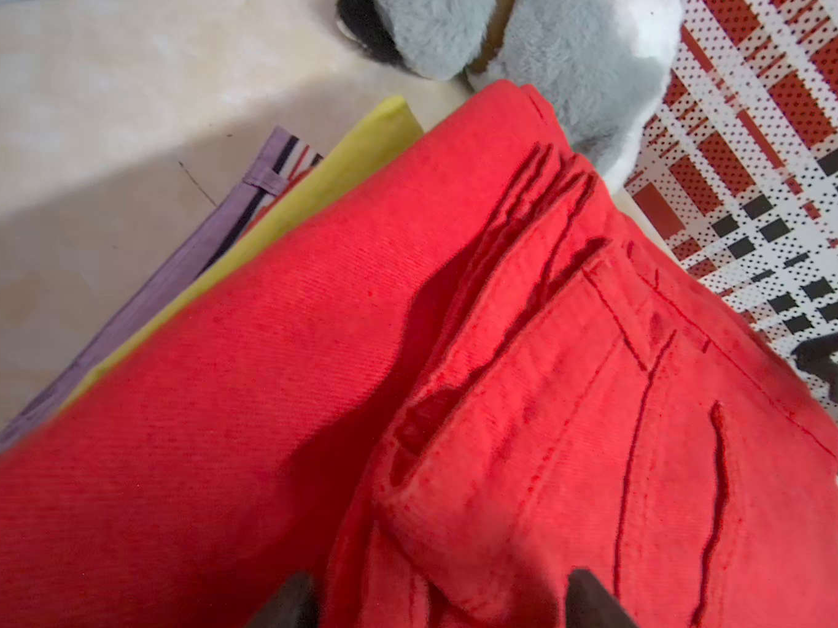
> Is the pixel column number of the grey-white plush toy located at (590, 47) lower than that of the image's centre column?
no
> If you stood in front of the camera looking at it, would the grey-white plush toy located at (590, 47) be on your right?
no
